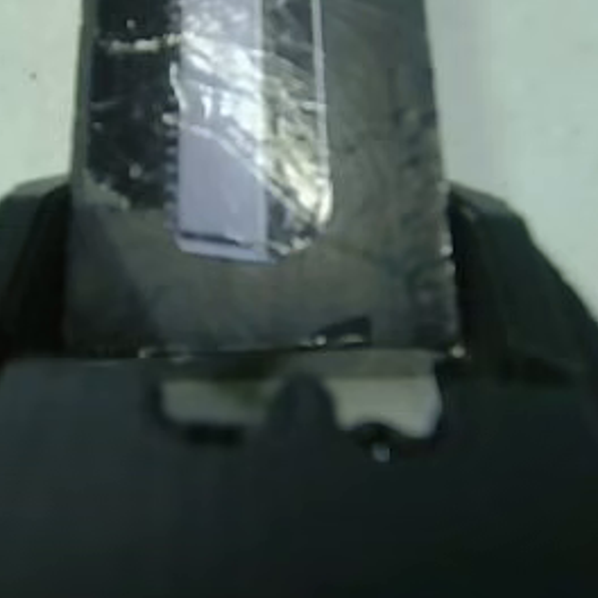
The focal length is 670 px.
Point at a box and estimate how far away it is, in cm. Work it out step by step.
Location: (261, 186)
Endpoints: (82, 45), (427, 40)
Span in pixels = √((427 − 82)² + (45 − 40)²) = 345 px
Physical span ≈ 5.5 cm
Distance from the camera = focal length × physical span ÷ span in pixels = 670 × 5.5 ÷ 345 = 10.7 cm
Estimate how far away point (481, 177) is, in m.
0.15
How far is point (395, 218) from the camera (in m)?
0.10
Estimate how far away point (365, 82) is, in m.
0.10
